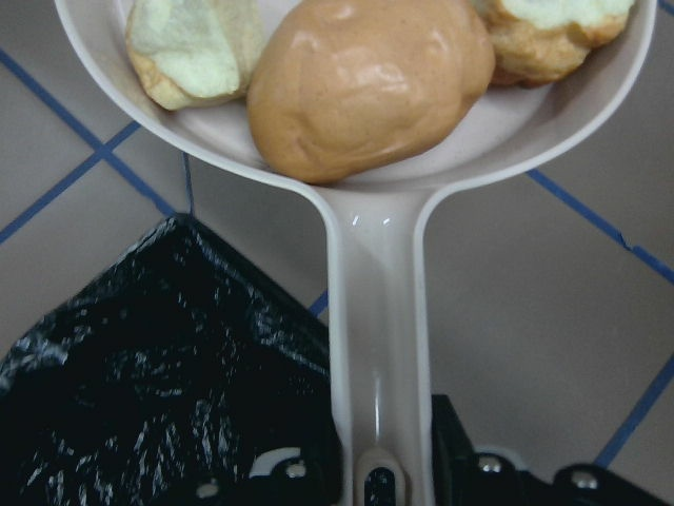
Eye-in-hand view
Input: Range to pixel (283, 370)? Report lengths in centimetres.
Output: Around 35.4 centimetres.
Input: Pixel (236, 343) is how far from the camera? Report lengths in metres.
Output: Pixel (236, 343) sits about 0.355 metres away.
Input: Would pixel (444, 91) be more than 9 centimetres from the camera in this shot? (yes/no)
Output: yes
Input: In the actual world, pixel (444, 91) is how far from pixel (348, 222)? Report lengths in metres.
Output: Best guess: 0.054 metres.
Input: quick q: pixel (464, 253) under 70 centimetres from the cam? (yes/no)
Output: yes
